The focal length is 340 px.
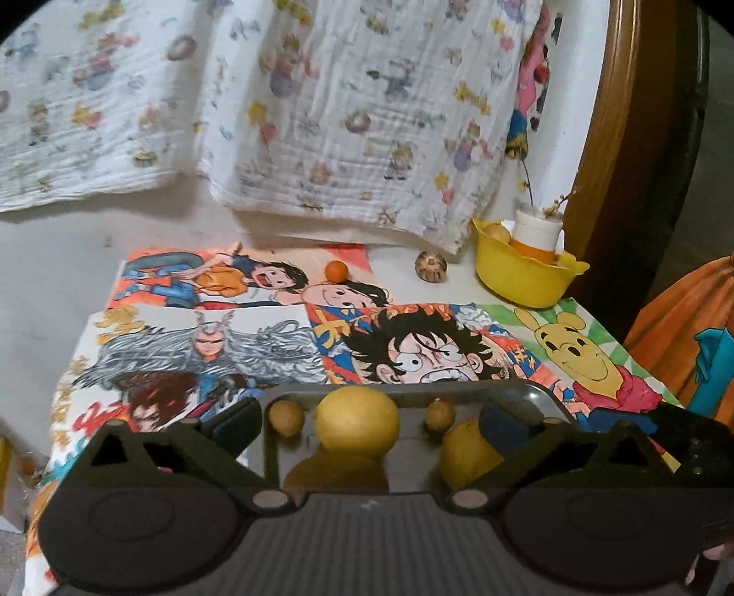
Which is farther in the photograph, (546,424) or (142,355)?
(142,355)

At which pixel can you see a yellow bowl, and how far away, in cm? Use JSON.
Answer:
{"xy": [523, 284], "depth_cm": 49.8}

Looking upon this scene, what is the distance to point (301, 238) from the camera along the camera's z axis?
503mm

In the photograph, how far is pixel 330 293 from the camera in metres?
0.452

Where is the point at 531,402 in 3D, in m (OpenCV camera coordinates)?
(0.173, 0.092, 0.329)

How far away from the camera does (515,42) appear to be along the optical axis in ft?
1.225

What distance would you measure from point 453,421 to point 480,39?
0.538 m

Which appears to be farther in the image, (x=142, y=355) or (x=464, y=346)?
(x=464, y=346)

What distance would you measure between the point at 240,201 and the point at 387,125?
0.232 metres

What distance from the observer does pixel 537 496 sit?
55 mm

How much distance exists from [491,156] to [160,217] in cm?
52.3

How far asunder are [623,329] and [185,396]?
87.7 centimetres

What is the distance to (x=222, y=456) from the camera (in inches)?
2.94

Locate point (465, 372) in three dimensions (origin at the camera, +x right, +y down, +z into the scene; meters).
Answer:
(0.104, 0.061, 0.360)

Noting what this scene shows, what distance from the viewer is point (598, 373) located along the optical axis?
41.3 cm

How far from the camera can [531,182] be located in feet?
1.978

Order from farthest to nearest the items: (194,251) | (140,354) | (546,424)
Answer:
1. (194,251)
2. (140,354)
3. (546,424)

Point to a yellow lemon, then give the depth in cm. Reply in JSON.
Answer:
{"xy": [357, 421], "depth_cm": 21.7}

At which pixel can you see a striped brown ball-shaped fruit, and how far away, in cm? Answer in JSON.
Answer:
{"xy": [431, 265], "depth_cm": 52.7}

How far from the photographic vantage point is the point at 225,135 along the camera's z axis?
12.92 inches
